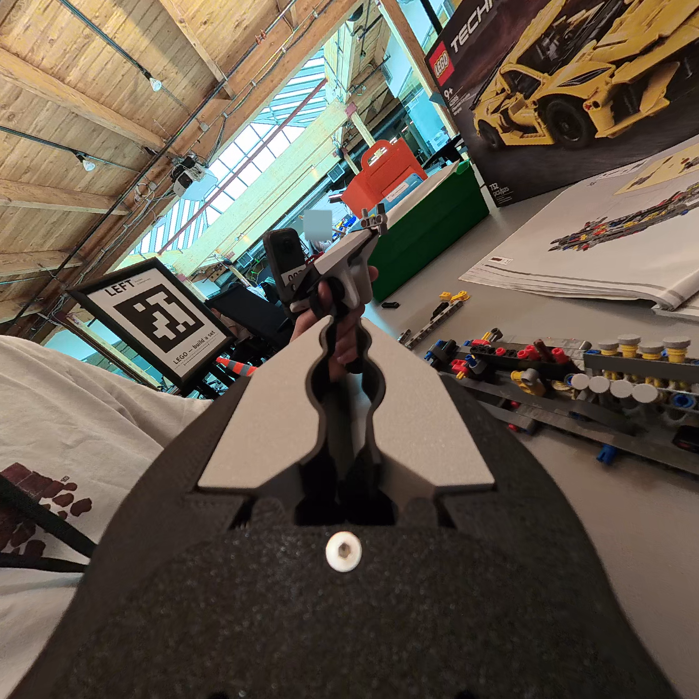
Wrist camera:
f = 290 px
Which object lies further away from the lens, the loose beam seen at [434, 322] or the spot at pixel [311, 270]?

the loose beam seen at [434, 322]

